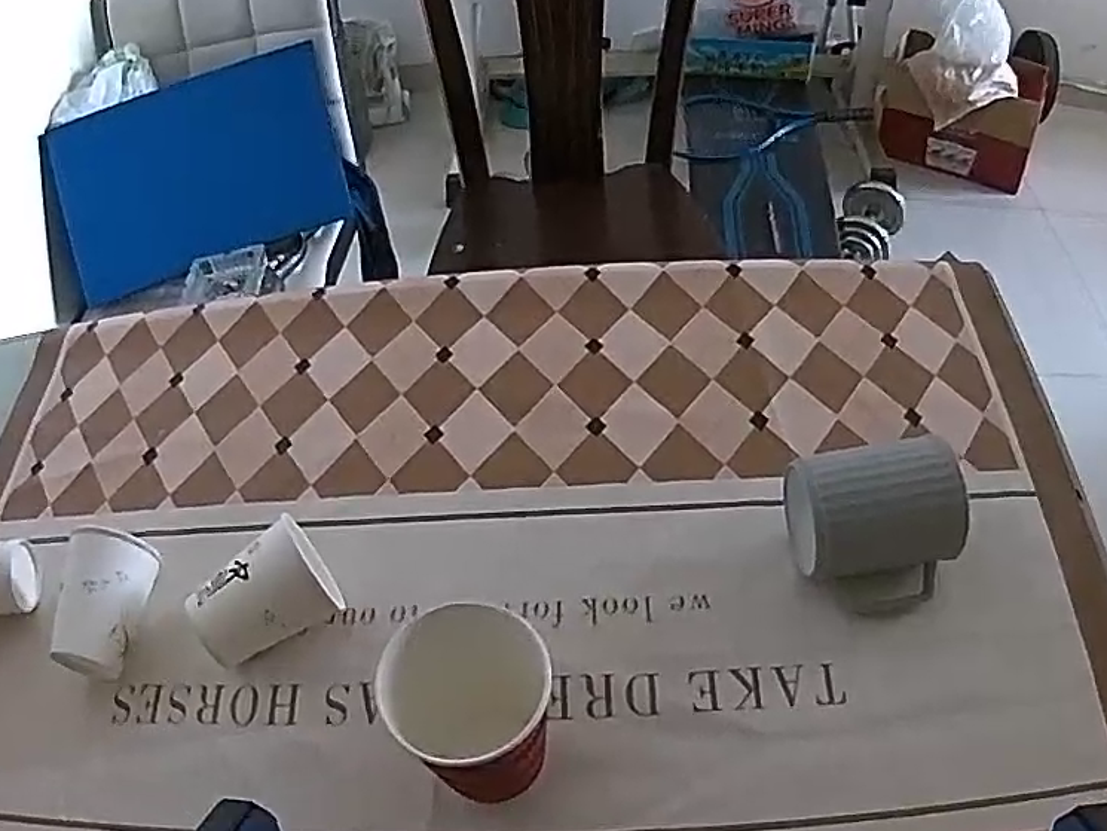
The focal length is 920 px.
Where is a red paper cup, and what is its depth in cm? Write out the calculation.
Location: (473, 699)
Opposite edges: (370, 690), (548, 711)
Size in pixels = √((548 - 370)² + (711 - 690)²) = 179 px
True size ≈ 9.3 cm
Depth = focal length · true size / size in pixels = 920 · 9.3 / 179 = 47.8 cm
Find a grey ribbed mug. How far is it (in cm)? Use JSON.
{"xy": [878, 513], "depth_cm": 55.8}
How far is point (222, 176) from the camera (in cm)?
118.7
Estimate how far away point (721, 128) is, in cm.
190.1
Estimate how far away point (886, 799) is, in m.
0.532
